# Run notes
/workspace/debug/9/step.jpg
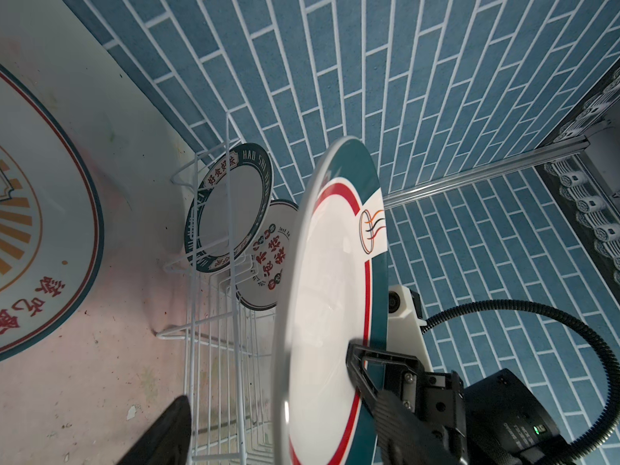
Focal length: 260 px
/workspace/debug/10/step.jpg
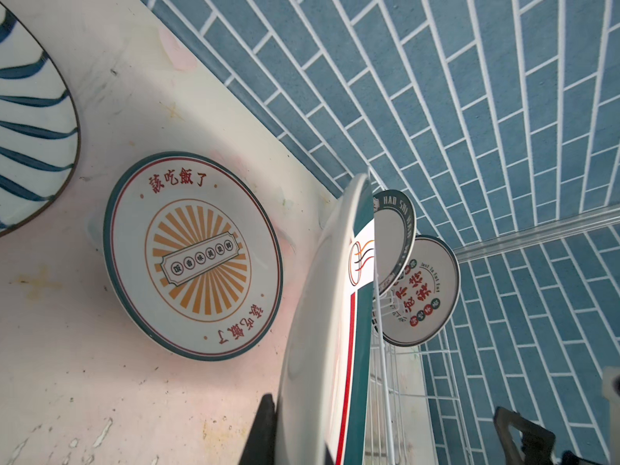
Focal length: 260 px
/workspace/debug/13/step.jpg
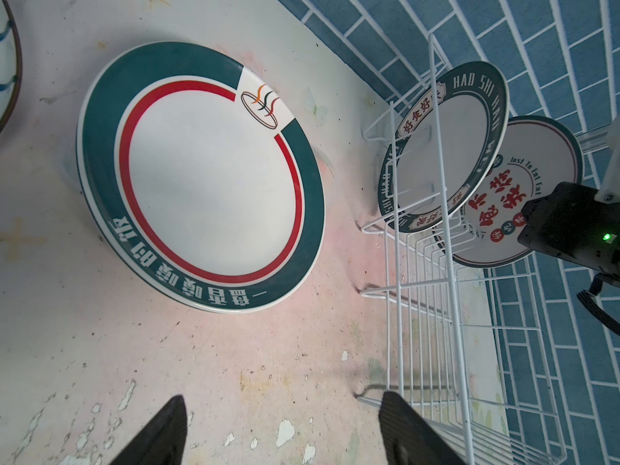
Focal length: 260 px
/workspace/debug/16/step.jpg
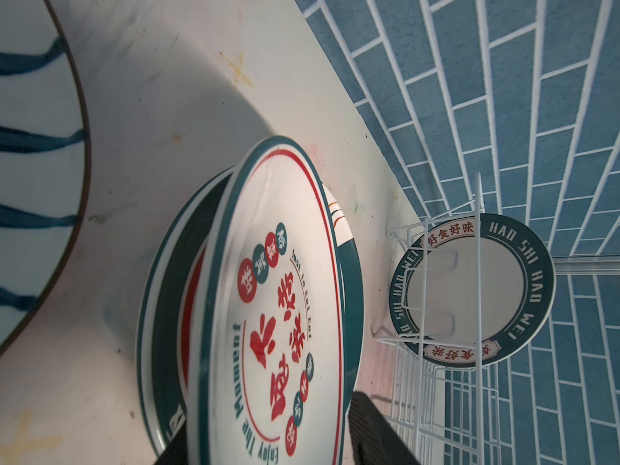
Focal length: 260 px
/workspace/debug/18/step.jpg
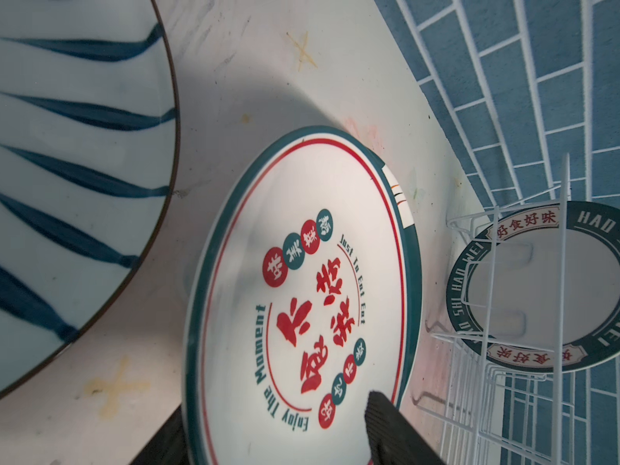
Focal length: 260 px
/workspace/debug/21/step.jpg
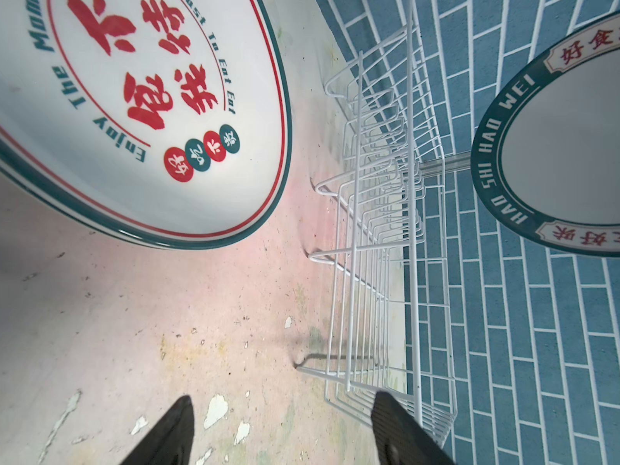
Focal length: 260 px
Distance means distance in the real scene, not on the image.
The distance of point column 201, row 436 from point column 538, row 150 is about 35.0 cm.
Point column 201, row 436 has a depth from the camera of 15.7 cm.
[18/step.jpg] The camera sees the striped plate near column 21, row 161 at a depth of 8.1 cm.
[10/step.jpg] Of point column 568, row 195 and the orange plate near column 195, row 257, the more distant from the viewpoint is point column 568, row 195.
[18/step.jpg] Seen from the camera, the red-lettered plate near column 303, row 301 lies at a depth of 15.3 cm.
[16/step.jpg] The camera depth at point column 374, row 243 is 37.5 cm.
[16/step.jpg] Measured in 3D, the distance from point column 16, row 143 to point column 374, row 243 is 35.2 cm.
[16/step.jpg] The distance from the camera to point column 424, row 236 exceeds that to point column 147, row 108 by 25.2 cm.
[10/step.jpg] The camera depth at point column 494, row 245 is 80.7 cm.
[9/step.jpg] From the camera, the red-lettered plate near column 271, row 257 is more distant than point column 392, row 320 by 22.8 cm.
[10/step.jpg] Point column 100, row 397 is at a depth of 16.2 cm.
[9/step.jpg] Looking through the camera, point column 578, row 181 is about 83.7 cm away.
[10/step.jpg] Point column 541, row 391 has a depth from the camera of 63.9 cm.
